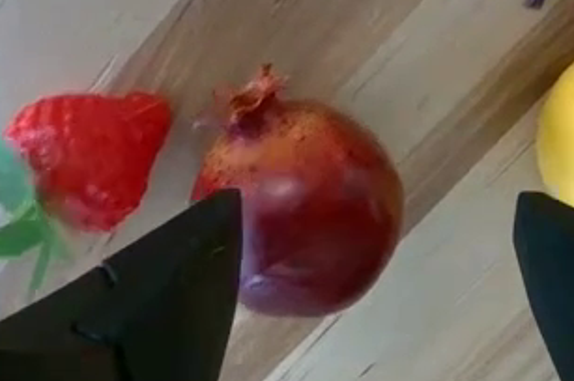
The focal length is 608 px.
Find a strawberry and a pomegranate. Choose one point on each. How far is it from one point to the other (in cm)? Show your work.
Strawberry: at (77, 156), depth ≈ 12.2 cm
Pomegranate: at (296, 206), depth ≈ 11.7 cm
Offset across the image ≈ 4.6 cm
Depth offset = 12.2 - 11.7 = 0.5 cm
Distance = √(offset across the image² + depth offset²) = √(4.6² + 0.5²) = 4.6 cm
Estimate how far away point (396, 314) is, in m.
0.180
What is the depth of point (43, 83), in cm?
14.0
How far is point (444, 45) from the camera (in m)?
0.155
